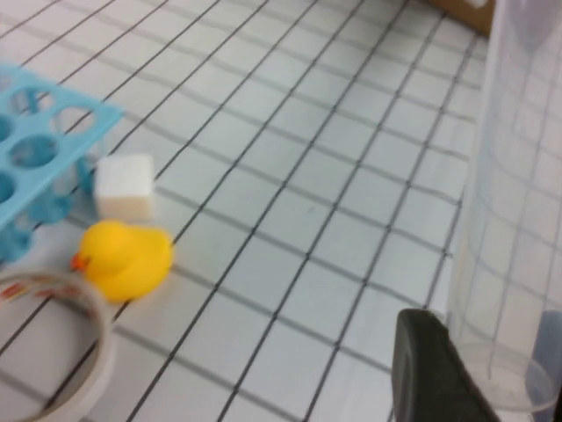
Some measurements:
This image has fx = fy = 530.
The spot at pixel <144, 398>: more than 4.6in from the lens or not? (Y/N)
Y

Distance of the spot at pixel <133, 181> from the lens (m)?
~0.328m

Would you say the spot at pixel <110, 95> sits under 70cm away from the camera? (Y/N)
Y

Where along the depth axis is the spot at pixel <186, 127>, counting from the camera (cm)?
~41.2cm

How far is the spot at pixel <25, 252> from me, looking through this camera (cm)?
~32.0cm

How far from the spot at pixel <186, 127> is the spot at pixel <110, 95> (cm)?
~6.9cm

